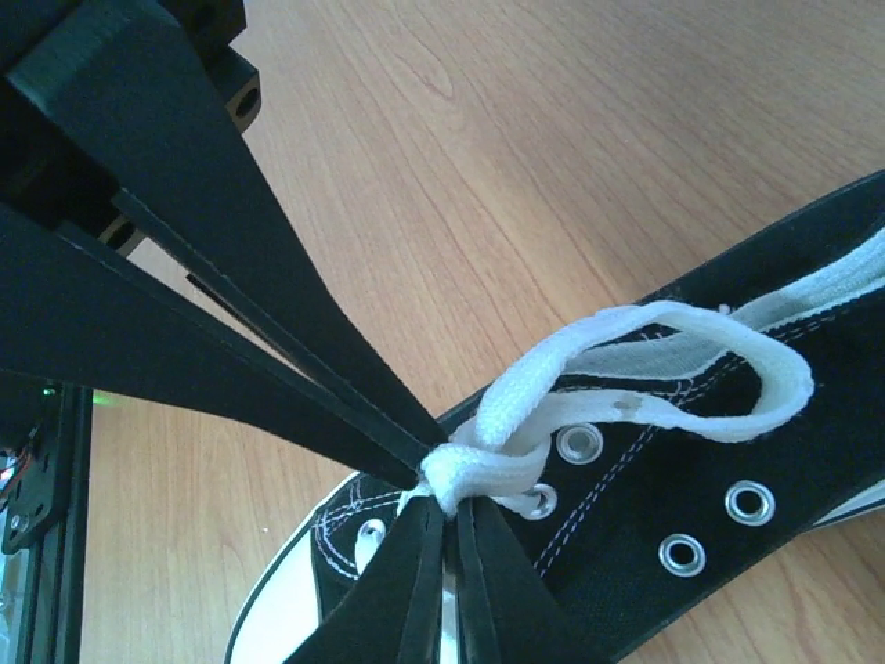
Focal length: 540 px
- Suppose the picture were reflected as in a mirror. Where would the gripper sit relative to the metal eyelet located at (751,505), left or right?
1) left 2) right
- 2
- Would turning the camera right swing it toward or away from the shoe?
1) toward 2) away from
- 1
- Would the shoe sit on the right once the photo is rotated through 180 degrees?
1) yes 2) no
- 2
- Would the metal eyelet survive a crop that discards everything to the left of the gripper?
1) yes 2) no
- 1
